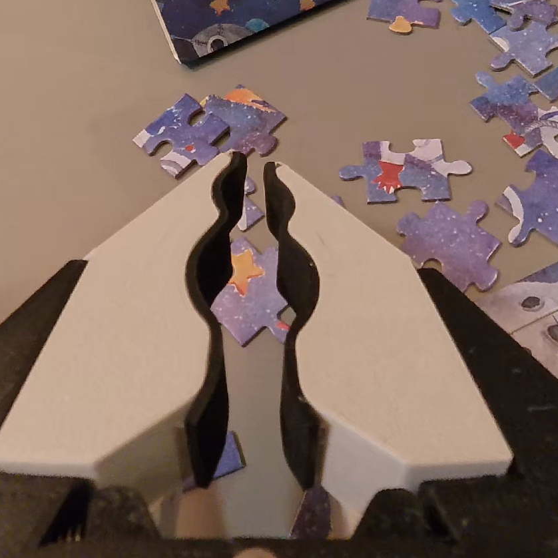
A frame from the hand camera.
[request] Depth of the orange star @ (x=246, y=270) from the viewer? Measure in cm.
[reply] 19.7 centimeters
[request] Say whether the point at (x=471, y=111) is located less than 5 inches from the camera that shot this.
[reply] No
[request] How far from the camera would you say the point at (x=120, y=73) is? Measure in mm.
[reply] 229 millimeters
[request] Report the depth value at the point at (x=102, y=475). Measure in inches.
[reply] 2.6 inches
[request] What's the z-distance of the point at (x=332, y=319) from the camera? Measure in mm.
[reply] 86 millimeters
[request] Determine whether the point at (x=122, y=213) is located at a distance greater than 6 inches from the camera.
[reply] Yes
